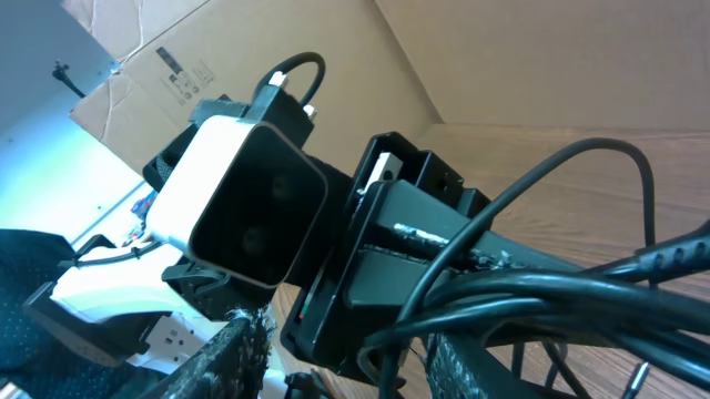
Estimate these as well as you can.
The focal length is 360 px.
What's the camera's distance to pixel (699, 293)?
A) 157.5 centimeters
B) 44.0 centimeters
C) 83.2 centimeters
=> B
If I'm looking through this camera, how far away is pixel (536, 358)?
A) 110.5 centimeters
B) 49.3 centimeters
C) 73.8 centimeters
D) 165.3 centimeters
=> B
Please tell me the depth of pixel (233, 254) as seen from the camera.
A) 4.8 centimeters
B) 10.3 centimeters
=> B
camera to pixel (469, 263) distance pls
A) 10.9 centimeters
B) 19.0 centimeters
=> A
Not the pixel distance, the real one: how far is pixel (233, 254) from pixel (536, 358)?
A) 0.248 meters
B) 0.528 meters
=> B
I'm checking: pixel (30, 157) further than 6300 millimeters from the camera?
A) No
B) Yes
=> A
